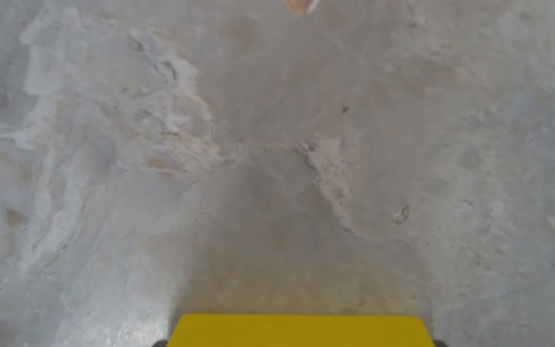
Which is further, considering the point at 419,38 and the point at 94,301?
the point at 94,301

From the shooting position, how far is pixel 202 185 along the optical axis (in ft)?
0.304

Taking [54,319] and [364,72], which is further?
[54,319]

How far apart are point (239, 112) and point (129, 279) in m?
0.049

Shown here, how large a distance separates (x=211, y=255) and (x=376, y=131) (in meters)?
0.049

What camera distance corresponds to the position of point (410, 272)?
0.094m

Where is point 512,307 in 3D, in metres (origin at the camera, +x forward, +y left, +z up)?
(0.094, -0.059, -0.031)

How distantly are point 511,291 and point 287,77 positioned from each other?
0.074m

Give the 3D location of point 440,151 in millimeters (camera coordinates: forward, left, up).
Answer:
(87, -39, 5)

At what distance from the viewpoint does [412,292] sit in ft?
0.312

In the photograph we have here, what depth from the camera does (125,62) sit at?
0.087 m

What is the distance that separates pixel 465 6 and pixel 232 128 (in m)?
0.059

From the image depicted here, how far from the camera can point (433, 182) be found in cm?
8.8

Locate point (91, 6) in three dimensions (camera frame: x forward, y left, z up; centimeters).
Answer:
(8.5, 4.2, 3.6)

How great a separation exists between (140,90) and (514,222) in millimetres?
94

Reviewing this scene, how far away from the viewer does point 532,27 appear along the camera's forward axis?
0.079m

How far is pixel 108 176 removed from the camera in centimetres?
9.4

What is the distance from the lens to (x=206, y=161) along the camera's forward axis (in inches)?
3.60

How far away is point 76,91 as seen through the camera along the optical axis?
9.0 centimetres

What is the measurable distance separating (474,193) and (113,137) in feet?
0.286
